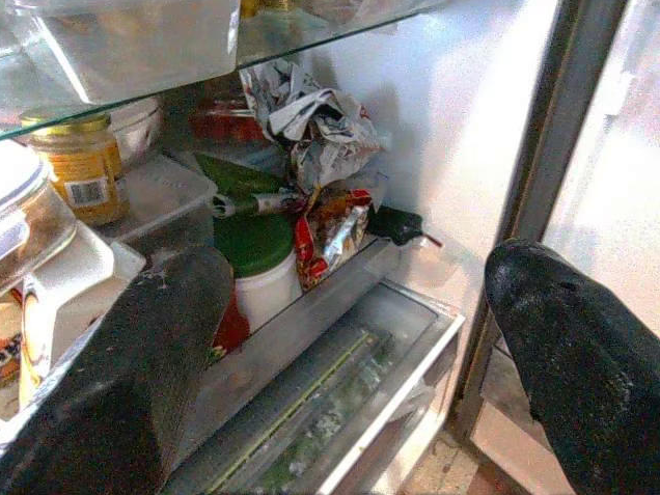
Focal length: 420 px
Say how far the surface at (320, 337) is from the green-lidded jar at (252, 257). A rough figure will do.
8 inches
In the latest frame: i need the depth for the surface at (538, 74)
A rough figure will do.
15 inches
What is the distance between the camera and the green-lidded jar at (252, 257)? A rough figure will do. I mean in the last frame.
17 inches
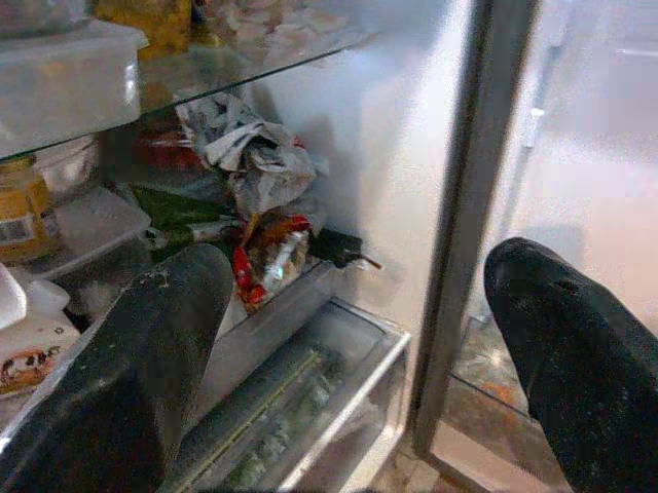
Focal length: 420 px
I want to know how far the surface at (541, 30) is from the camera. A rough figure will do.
12 inches
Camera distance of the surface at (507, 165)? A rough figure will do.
15 inches
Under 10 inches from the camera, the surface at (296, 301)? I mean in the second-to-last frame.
no
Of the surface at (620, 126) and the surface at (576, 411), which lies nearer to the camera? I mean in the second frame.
the surface at (576, 411)
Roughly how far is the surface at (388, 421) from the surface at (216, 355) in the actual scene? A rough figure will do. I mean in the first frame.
9 inches
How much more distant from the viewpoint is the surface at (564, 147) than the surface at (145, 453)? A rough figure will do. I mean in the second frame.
12 inches
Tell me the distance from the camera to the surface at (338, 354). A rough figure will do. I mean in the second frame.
24 inches
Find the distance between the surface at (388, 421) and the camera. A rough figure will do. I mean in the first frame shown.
20 inches
